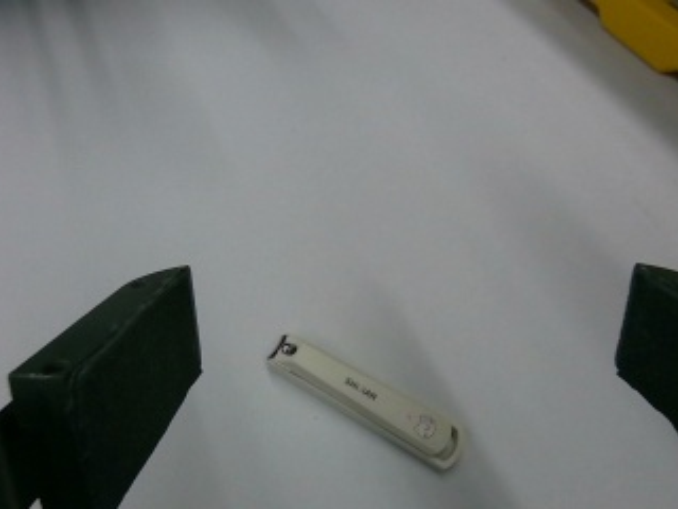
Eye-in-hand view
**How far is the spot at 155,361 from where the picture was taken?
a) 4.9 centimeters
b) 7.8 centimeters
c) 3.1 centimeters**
b) 7.8 centimeters

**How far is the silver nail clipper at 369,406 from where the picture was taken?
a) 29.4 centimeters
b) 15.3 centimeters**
b) 15.3 centimeters

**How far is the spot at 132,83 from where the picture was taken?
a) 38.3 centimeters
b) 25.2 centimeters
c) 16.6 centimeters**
b) 25.2 centimeters

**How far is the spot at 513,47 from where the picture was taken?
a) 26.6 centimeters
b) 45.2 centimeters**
a) 26.6 centimeters

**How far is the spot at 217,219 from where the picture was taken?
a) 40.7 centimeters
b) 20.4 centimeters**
b) 20.4 centimeters

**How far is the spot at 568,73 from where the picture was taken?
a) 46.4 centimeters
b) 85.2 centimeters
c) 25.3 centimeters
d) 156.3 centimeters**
c) 25.3 centimeters

